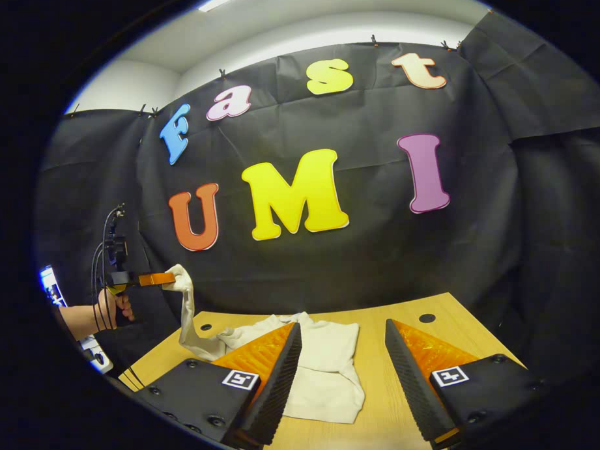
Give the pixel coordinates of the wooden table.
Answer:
(380,406)

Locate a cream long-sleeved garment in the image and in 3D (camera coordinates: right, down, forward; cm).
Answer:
(321, 362), at (3.4, 39.7, 42.5)

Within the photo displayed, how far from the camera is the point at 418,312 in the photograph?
54.8 centimetres

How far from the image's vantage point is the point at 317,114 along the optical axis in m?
0.713

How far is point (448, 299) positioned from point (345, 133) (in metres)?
0.786

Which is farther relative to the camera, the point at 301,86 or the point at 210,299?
the point at 210,299

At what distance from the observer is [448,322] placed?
43.6 centimetres

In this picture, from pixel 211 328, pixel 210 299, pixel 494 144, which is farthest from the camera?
pixel 210 299

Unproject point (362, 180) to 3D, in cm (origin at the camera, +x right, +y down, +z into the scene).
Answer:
(20.7, -17.2, 66.8)

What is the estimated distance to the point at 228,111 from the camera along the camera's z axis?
31.10 inches

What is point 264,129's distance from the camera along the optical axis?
0.764m

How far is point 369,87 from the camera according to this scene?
0.643m

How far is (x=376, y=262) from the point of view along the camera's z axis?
0.681 meters

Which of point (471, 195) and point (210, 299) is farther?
point (210, 299)

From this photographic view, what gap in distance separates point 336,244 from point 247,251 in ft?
1.157

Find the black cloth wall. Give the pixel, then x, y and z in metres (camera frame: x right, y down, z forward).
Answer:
[477, 251], at (0.653, 0.112, 0.563)

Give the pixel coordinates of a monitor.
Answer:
(49, 286)

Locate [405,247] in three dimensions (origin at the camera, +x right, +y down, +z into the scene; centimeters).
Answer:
(36.2, 8.7, 65.0)

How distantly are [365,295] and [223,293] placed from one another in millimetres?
616

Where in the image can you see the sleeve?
(187, 309)

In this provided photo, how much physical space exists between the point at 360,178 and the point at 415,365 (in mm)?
670

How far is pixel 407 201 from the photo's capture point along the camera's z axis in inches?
24.85
